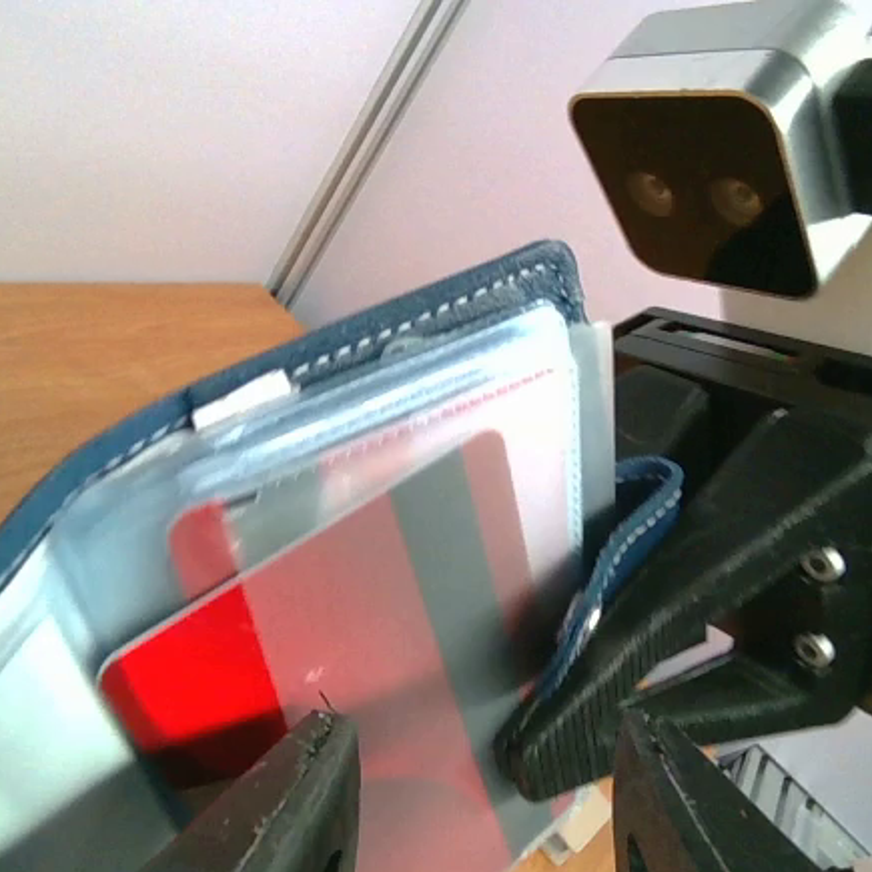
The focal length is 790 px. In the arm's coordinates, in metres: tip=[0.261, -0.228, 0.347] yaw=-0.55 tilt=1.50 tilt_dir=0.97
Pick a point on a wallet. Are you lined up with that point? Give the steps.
Wallet: at (3, 800)
Going straight down, the gripper lands at: (391, 849)
Gap right in the image ≈ -0.046 m
Gap up in the image ≈ -0.015 m (as if seen from straight overhead; perspective puts the point's pixel above the landing spot)
Image right, in the arm's axes = (cos(yaw), sin(yaw)) = (cos(-0.55), sin(-0.55)) = (0.853, -0.523)
Image up, in the arm's axes = (-sin(yaw), cos(yaw)) = (0.523, 0.853)
Move = gap right · image right + gap up · image up = -0.046 · (0.853, -0.523) + (-0.015) · (0.523, 0.853) = (-0.047, 0.011) m
Goal = tip + move = (0.261, -0.228) + (-0.047, 0.011) = (0.214, -0.217) m
Distance to move = √((-0.047)² + 0.011²) = 0.048 m
Lined up (within 0.02 m)? 0.048 ≥ 0.02, so no
